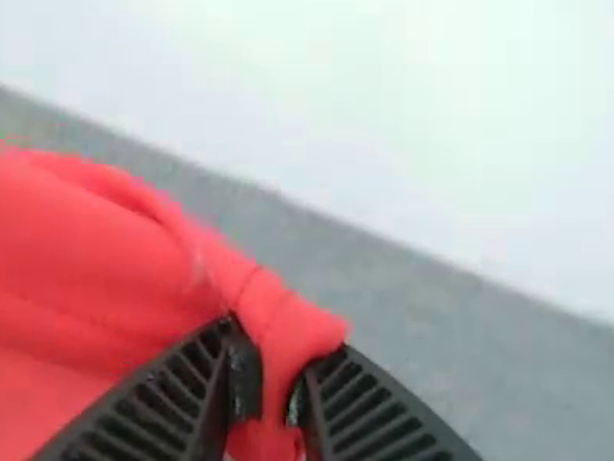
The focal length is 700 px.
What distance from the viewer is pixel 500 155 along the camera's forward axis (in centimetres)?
56.0

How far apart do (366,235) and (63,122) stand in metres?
0.266

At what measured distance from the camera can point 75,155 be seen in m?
0.532

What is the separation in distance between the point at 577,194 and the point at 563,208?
1.9 centimetres

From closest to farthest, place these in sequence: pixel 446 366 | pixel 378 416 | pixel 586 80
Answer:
pixel 378 416
pixel 586 80
pixel 446 366

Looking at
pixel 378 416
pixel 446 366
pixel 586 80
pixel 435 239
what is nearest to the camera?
pixel 378 416

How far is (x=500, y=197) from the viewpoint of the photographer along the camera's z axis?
59.4 cm

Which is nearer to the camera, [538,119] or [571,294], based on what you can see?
[538,119]

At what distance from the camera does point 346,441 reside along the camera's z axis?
0.329 feet

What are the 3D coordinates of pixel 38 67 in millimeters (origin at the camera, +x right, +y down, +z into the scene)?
(-205, -124, 542)

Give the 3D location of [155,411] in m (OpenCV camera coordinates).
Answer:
(-0.022, 0.026, 0.104)

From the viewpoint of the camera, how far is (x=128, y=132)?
56.8 cm

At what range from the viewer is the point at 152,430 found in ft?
0.329

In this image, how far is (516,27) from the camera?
0.477 m

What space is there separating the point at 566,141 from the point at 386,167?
14.2cm

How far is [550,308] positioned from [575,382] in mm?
77

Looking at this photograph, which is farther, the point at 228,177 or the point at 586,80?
the point at 228,177

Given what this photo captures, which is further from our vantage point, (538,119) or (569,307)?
(569,307)

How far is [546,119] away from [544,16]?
0.089m

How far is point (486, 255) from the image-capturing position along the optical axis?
649 mm

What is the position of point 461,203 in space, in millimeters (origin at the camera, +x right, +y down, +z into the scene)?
(133, -23, 603)

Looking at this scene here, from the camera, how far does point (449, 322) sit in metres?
0.597

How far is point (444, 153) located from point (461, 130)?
0.026 meters
